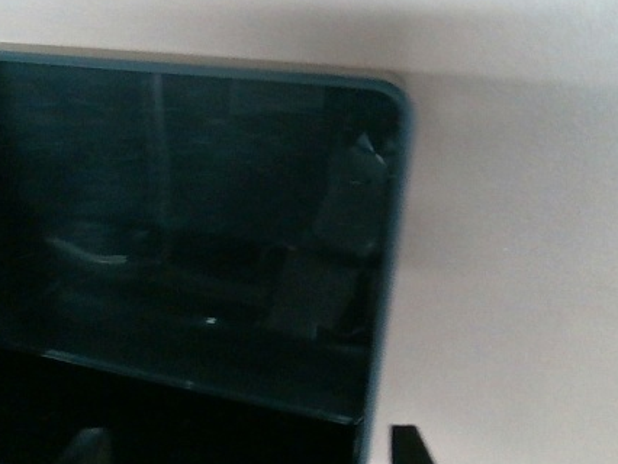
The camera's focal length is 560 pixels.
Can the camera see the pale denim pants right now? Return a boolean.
False
Where along the depth axis is pixel (x=148, y=344), counting from the camera in cm?
39.1 cm
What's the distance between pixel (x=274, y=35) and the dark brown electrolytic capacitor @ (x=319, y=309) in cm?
Not in frame
Find the box. Give the pixel, then the depth in cm.
(x=109, y=251), 36.7 cm
